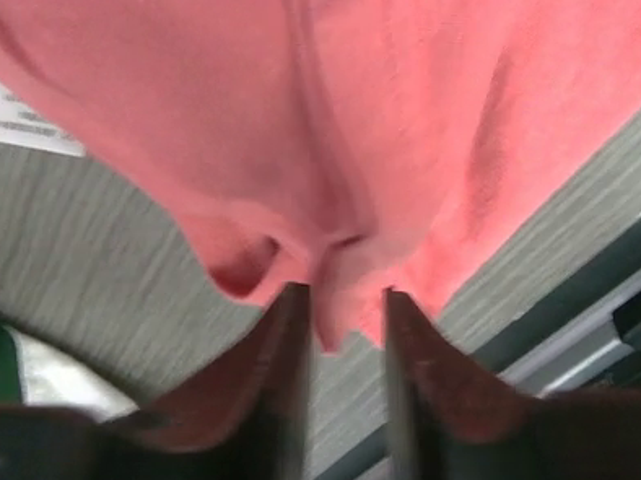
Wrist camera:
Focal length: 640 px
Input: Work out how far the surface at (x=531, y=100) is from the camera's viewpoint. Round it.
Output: 0.15 meters
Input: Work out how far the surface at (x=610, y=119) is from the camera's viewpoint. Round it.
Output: 0.16 meters
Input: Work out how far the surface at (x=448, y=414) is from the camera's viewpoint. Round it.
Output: 0.07 meters
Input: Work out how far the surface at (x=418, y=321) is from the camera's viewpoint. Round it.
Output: 0.11 meters
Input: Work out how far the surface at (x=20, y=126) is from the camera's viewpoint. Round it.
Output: 0.17 meters
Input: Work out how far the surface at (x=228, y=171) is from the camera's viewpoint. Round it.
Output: 0.16 meters
